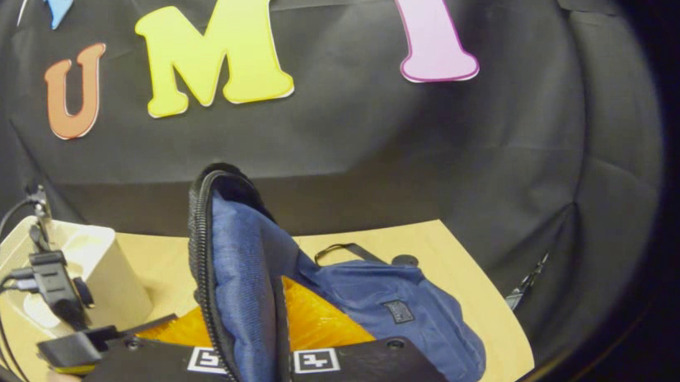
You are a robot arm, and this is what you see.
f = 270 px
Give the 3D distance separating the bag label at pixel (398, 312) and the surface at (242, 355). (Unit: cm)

About 27.1 cm, straight-line.

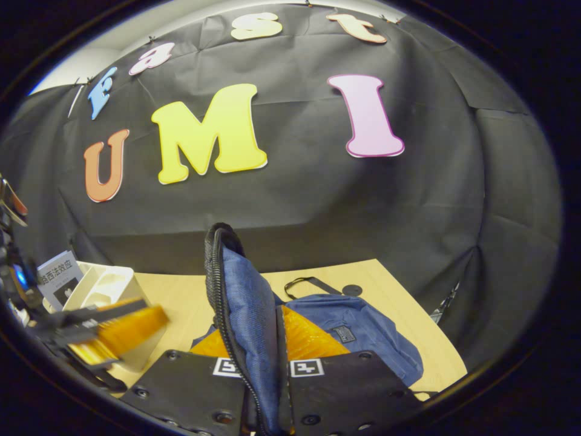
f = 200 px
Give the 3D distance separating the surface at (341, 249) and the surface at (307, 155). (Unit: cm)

About 33.9 cm, straight-line.

